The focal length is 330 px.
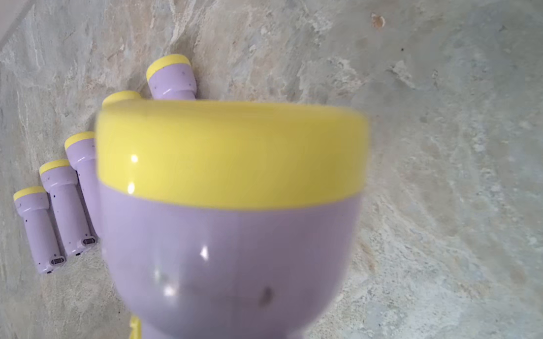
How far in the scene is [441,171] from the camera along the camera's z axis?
0.825 ft

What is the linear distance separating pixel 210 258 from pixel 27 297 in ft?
2.16

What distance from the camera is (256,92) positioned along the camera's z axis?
0.32 m

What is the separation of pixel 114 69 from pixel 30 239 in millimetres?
272

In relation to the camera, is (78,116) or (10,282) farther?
(10,282)

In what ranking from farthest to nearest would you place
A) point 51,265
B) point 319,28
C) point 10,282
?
point 10,282 → point 51,265 → point 319,28

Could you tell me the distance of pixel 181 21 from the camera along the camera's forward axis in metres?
0.36

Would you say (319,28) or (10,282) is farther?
(10,282)

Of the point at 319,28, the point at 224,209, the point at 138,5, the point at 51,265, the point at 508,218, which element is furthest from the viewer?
the point at 51,265

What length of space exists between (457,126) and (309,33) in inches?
5.07

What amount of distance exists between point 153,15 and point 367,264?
33.5 cm

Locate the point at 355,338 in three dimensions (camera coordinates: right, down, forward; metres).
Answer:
(0.065, 0.127, 0.271)

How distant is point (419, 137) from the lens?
25.8 centimetres

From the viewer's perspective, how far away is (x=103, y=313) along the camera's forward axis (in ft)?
1.35

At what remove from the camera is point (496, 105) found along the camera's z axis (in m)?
0.24

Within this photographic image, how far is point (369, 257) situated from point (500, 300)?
78 millimetres

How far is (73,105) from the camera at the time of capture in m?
0.45

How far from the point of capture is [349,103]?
0.28 m

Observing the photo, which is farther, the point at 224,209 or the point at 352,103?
the point at 352,103

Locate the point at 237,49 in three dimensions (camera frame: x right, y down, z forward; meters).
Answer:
(-0.036, -0.106, 0.327)

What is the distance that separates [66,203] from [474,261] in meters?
0.43

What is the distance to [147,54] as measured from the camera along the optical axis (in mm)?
383

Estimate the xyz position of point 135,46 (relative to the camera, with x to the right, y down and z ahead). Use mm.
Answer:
(-168, -139, 393)
